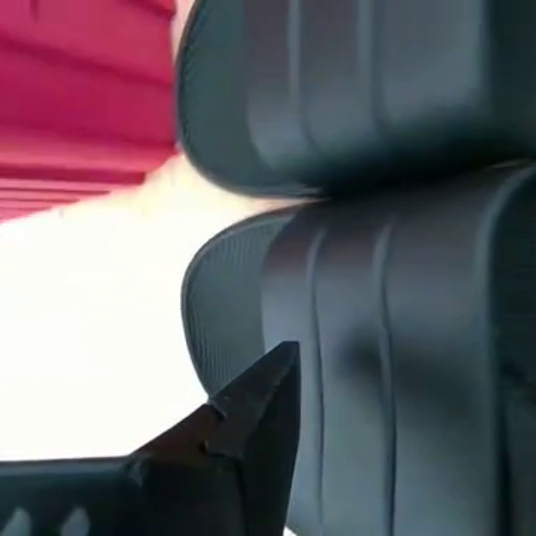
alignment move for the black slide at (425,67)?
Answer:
Right by 0.9 centimeters / up by 6.1 centimeters.
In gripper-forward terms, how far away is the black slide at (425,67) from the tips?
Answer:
0.8 centimeters.
